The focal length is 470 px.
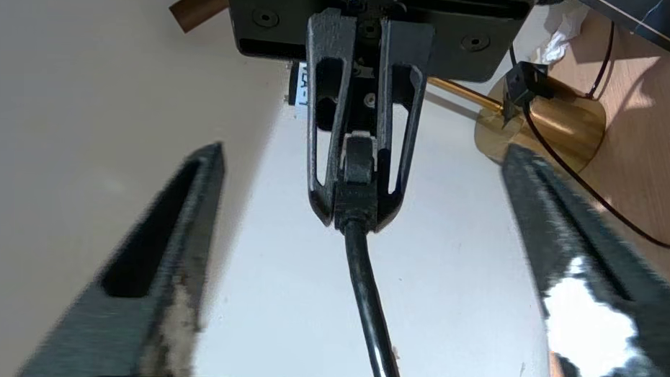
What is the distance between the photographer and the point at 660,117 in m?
0.470

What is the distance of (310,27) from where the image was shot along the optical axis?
15.8cm

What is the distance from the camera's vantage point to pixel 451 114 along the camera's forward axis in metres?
0.612

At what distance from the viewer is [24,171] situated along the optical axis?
1.256 feet

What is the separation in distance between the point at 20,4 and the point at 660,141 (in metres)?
0.650

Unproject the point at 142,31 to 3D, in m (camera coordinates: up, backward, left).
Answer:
(0.169, -0.487, 0.208)

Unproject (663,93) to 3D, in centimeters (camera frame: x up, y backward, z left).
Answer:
(9.8, -47.5, -33.6)

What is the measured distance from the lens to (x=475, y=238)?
53.3 cm

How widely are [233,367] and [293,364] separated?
0.052 meters

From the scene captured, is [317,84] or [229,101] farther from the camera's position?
[229,101]

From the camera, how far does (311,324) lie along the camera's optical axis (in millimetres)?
420

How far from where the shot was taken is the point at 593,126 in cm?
52.4

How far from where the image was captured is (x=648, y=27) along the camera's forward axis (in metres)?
0.459

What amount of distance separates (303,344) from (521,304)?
257 millimetres

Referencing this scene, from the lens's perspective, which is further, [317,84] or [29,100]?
[29,100]

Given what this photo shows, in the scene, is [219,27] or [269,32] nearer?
[269,32]

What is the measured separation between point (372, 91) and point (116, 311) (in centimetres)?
11.4
